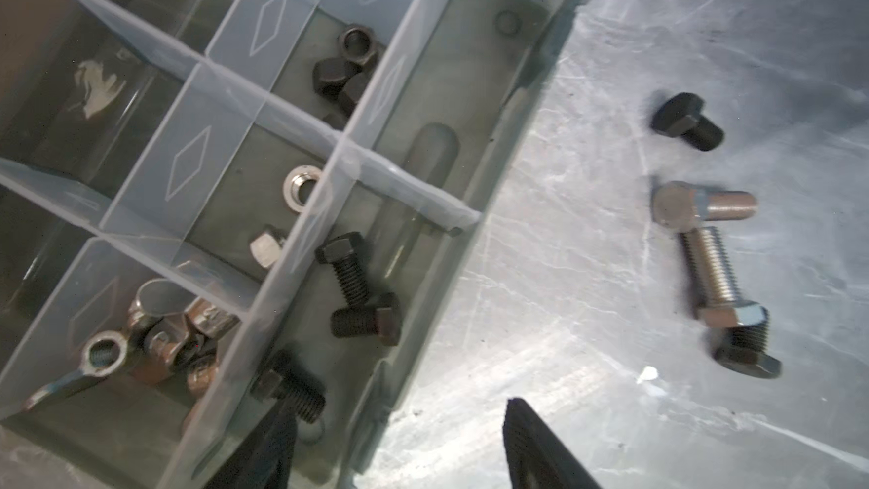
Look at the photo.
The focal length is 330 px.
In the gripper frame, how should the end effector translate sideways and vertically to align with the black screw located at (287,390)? Left: 5 cm, down: 5 cm
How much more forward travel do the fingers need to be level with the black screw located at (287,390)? 5 cm
